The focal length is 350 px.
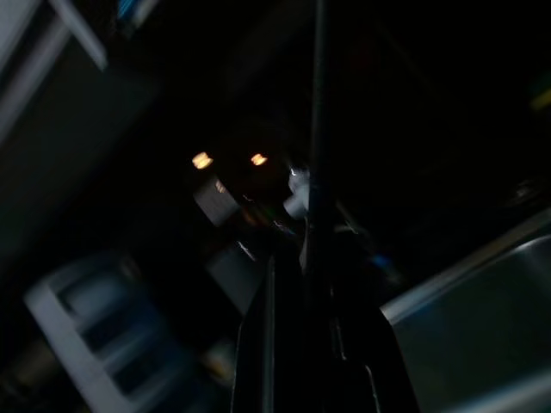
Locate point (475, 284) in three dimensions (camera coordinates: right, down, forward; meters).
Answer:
(0.299, 0.125, 0.502)

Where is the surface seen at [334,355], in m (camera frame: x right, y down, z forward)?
(0.012, 0.031, 0.068)

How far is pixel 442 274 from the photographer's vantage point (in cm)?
55.0

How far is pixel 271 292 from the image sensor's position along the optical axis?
8.1cm

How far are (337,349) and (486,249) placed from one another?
21.65 inches

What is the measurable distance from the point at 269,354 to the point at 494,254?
0.54 metres

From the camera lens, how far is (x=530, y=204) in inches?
20.56

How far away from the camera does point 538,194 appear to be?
0.52 metres

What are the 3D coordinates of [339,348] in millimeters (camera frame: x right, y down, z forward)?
(13, 30, 69)

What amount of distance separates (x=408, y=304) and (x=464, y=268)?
0.10m

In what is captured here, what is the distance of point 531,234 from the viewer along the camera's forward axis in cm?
47.9

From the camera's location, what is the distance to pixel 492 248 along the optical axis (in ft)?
1.68

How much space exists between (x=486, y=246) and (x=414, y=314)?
0.15 meters

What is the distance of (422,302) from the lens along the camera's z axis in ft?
1.77

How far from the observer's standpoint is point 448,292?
0.52 meters

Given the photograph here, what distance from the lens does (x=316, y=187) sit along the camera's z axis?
9.3 cm
